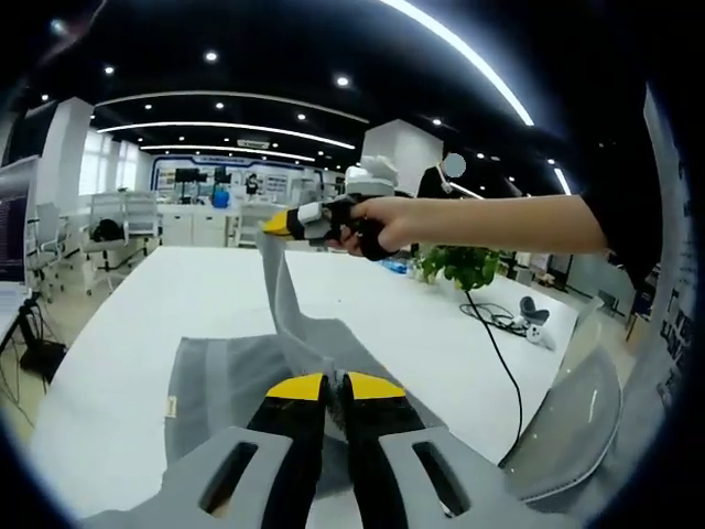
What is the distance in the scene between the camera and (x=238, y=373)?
13.08 inches

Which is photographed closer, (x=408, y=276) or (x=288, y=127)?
(x=408, y=276)

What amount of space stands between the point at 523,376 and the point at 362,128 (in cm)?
495.8

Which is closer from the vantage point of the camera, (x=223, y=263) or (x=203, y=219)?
(x=223, y=263)

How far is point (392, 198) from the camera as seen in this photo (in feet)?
0.871

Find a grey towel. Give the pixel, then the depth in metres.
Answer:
[220, 380], 0.302 metres

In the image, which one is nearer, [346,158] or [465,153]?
[465,153]

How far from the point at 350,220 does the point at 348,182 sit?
52 millimetres

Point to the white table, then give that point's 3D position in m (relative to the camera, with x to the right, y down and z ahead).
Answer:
(187, 298), at (-0.419, 0.079, 0.519)

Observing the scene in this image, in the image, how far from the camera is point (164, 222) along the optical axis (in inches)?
81.44

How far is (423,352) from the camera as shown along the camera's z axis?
49.8cm

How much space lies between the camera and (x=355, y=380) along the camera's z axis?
0.321 feet

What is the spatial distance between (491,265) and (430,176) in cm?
124.1

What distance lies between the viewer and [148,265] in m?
0.641

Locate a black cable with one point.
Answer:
(496,325)

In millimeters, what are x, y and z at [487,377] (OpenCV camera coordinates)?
(321, 245, 412)

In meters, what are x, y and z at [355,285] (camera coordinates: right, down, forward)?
(0.039, 0.064, 0.863)

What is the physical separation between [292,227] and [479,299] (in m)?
0.978

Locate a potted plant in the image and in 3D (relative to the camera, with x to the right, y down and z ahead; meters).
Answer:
[461,265], at (0.454, -0.014, 0.833)

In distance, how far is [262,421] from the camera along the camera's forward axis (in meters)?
0.066

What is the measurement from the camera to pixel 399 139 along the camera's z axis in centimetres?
319.5
